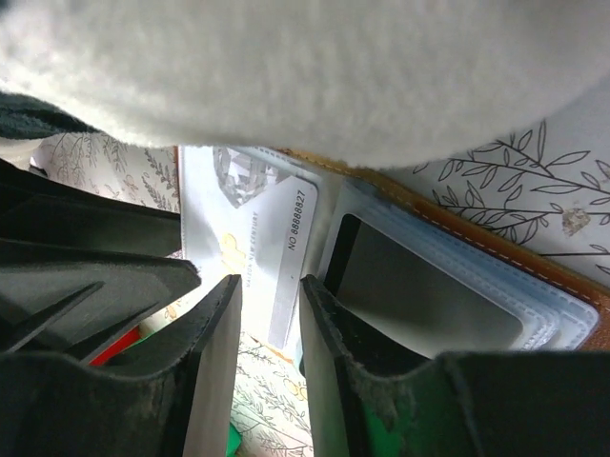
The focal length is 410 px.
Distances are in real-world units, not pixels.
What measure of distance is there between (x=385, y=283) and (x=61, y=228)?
0.130m

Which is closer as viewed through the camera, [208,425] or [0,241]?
[208,425]

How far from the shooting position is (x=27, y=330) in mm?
139

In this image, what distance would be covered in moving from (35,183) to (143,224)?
0.046m

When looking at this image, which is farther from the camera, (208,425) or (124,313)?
(124,313)

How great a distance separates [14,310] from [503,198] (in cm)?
16.3

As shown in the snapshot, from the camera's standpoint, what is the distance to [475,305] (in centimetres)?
11.0

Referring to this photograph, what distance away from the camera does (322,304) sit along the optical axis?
0.109 meters

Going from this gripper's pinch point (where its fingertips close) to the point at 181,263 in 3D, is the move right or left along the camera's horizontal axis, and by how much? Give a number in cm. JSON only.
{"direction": "left", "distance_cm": 3.4}

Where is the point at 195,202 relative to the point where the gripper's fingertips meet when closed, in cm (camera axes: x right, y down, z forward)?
(-3.1, -3.1, 1.4)

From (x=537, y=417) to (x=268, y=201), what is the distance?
0.393 ft

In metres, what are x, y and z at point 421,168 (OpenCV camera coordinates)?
(0.031, -0.016, 0.114)

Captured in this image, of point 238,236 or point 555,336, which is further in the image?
point 238,236

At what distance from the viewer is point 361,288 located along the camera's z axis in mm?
132

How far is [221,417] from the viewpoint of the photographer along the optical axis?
0.303 feet

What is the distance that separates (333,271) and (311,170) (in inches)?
1.34

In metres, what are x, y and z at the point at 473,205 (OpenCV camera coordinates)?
(0.043, -0.006, 0.109)

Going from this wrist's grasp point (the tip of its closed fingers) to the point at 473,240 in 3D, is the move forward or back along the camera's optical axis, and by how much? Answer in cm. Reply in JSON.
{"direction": "back", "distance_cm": 3.8}

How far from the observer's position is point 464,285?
0.110 m

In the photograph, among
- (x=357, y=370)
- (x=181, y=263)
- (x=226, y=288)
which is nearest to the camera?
(x=357, y=370)

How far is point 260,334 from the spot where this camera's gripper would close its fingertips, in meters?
0.041

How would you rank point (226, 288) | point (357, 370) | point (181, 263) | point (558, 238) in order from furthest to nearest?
point (181, 263)
point (226, 288)
point (558, 238)
point (357, 370)

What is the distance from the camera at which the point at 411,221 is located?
11.4 centimetres

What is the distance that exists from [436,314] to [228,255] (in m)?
0.085

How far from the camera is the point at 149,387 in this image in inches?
1.64

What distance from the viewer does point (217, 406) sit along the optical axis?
88mm

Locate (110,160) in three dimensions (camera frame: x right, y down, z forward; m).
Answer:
(-0.117, -0.041, 0.239)
